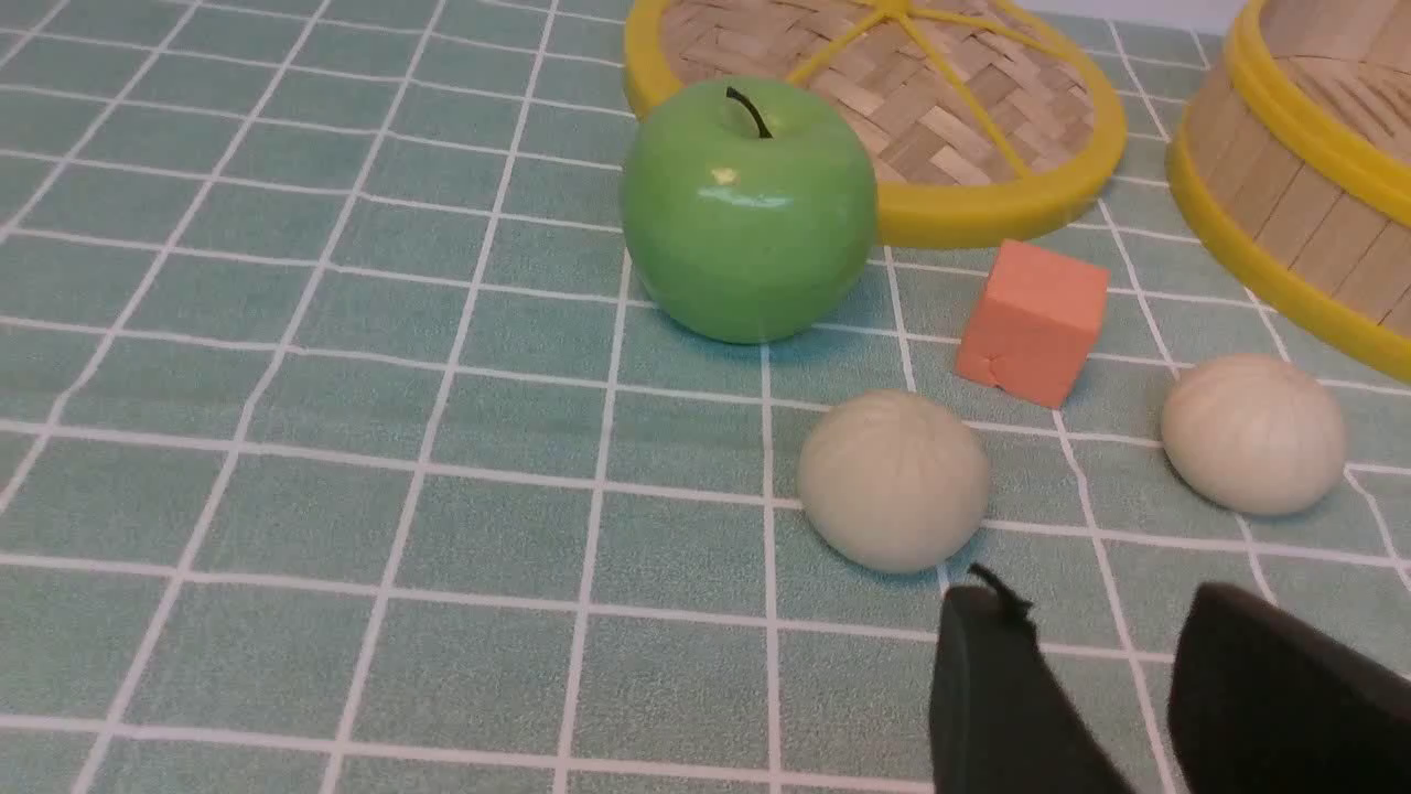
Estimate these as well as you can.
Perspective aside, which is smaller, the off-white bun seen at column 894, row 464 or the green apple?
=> the off-white bun
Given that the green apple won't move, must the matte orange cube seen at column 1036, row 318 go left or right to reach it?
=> left
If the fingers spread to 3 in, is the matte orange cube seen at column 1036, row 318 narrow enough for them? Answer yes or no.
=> yes
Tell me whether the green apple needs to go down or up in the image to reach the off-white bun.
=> down
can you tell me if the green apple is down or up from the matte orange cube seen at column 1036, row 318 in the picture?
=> up
